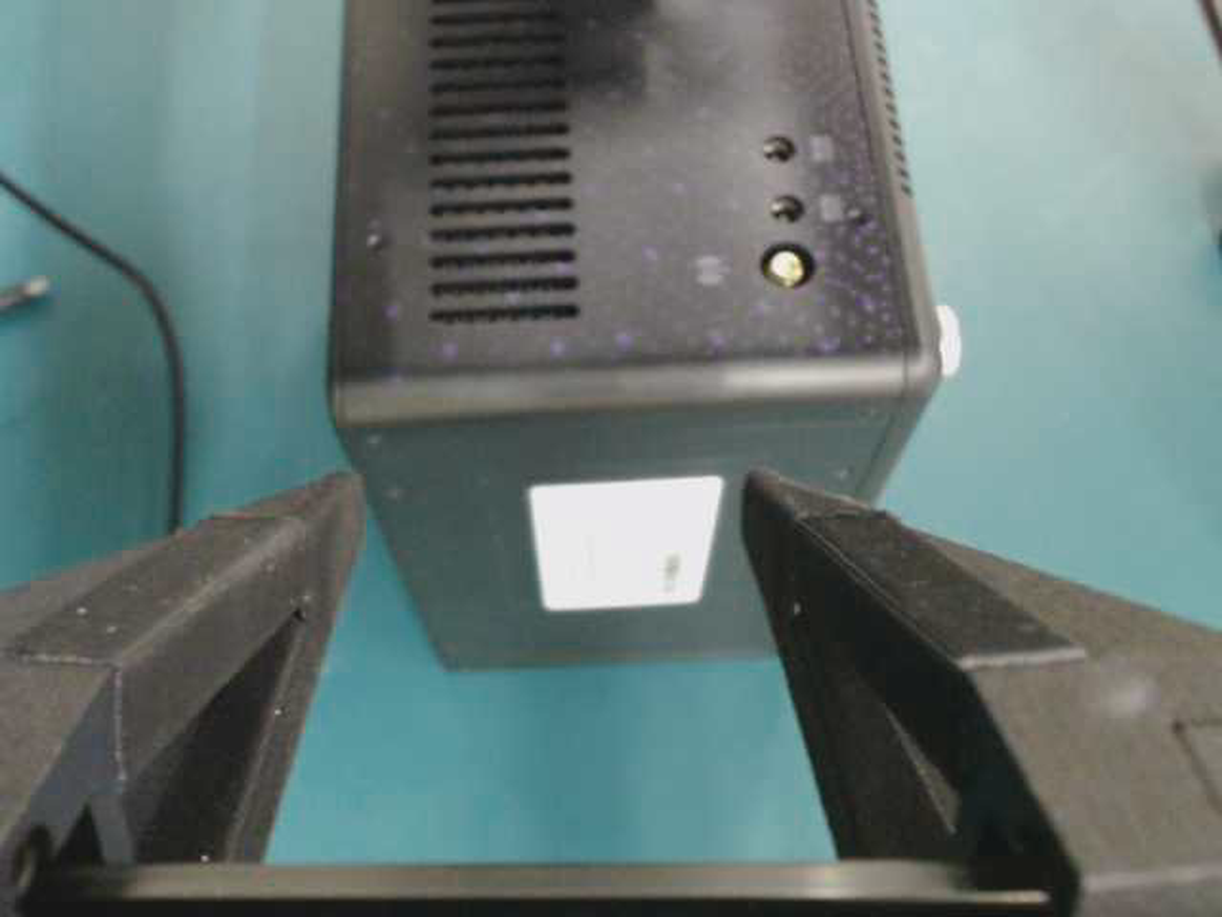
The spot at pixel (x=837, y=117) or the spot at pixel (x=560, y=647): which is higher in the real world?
the spot at pixel (x=837, y=117)
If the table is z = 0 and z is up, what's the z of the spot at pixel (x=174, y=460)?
0.0 centimeters
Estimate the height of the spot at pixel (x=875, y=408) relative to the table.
18.6 centimeters
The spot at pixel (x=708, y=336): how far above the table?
19.8 centimeters
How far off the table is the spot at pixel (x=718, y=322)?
19.9 centimeters
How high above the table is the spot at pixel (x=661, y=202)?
20.0 centimeters
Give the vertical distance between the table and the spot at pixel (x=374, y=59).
20.2 centimeters
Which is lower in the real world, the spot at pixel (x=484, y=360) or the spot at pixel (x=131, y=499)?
the spot at pixel (x=131, y=499)
